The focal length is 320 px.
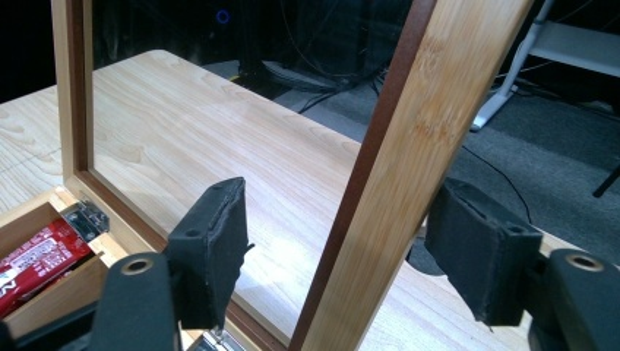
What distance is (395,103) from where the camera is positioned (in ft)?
0.280

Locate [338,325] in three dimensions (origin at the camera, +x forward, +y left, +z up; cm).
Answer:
(11.1, -1.1, -5.2)

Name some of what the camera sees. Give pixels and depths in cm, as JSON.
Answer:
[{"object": "metal hinge", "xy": [87, 220], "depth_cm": 20.5}]

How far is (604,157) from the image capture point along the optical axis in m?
1.325

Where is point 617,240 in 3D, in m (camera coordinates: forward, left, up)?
(1.033, -1.011, -0.209)

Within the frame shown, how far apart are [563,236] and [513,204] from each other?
0.570ft

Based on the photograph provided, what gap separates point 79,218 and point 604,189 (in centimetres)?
156.9

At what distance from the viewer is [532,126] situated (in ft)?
4.843

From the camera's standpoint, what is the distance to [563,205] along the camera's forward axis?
113.7 centimetres

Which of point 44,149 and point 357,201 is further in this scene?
point 44,149

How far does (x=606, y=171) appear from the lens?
1263 mm

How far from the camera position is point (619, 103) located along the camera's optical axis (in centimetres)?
152.4

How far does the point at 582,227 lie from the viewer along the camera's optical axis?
1071 mm

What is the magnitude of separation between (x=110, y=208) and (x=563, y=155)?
1.654 meters

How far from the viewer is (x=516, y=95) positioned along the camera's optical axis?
5.471 ft

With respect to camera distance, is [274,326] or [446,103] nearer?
[446,103]

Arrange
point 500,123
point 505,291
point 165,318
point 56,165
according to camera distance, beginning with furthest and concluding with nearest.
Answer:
point 500,123 → point 56,165 → point 505,291 → point 165,318

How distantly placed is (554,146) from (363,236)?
1658 mm
